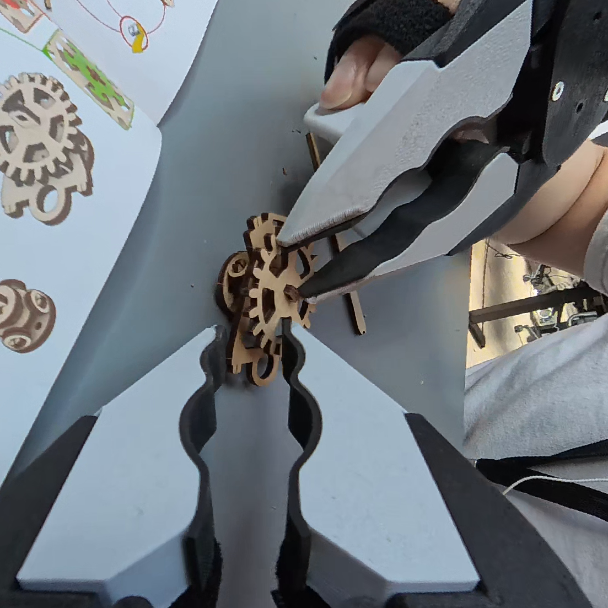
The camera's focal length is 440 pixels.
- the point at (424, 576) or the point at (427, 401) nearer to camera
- the point at (424, 576)
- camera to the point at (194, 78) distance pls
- ~179 mm
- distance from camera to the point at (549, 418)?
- ~322 mm
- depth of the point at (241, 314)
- ~147 mm
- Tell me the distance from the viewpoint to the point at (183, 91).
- ~173 mm
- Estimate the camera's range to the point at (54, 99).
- ~109 mm
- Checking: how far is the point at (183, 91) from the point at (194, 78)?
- ~10 mm
